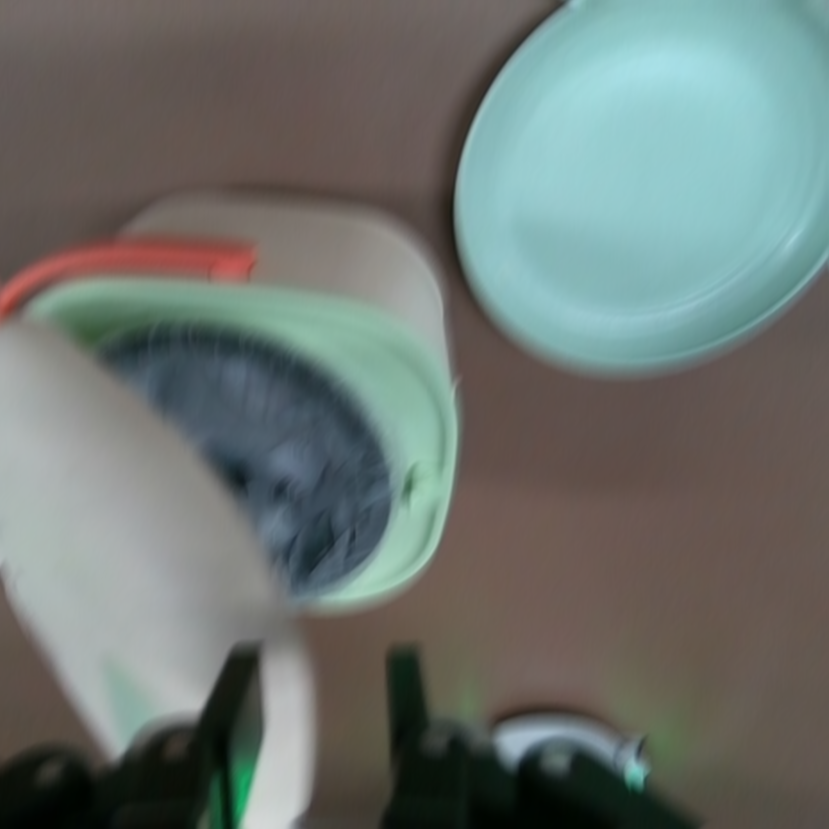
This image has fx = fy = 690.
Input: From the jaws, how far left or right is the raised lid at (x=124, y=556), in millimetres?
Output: Left by 54 mm.
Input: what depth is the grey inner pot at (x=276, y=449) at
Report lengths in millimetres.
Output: 284 mm.
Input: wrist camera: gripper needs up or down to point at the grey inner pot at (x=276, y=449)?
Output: Up.
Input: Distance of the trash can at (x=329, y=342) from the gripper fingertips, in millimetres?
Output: 127 mm.
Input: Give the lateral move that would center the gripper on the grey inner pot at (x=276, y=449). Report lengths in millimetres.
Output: Left by 31 mm.
